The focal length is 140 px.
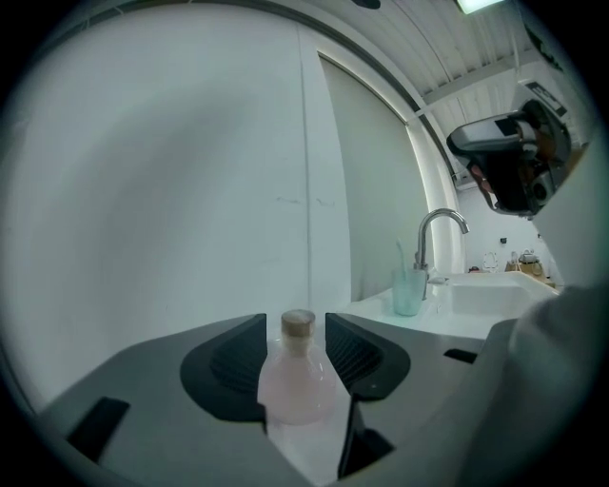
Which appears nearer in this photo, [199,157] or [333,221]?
[199,157]

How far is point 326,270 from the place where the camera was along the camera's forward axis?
24.0cm

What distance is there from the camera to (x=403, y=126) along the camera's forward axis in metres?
1.34

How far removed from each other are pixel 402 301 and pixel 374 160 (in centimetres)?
77.6

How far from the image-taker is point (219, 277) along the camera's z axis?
0.530 feet

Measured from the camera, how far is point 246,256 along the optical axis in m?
0.18

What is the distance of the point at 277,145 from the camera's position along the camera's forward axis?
0.697 feet

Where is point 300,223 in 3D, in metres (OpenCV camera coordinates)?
(-0.006, -0.032, 0.222)

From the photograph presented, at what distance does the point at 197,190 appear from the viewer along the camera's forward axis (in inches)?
6.05

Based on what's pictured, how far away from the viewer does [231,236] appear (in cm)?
17.3

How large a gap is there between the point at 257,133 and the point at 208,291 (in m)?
0.25

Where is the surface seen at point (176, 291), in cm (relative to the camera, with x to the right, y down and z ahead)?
(-15.3, 5.8, 13.4)

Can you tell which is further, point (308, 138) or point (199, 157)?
point (308, 138)

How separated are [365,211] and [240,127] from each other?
565 mm

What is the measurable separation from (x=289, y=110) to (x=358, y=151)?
0.55m

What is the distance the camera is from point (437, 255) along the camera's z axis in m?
1.20

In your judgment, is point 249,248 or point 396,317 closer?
point 249,248

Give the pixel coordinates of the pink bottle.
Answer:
(297, 386)
